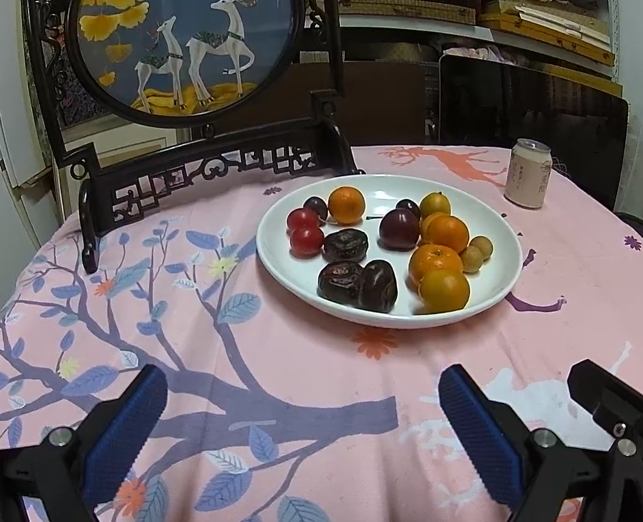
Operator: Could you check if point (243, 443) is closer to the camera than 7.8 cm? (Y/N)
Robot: N
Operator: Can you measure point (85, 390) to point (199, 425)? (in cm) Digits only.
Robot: 11.0
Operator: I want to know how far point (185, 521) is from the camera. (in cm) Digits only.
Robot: 13.3
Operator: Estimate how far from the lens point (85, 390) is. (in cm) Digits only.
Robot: 20.2
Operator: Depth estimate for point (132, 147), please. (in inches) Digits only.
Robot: 41.1
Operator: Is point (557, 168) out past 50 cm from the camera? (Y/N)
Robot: Y
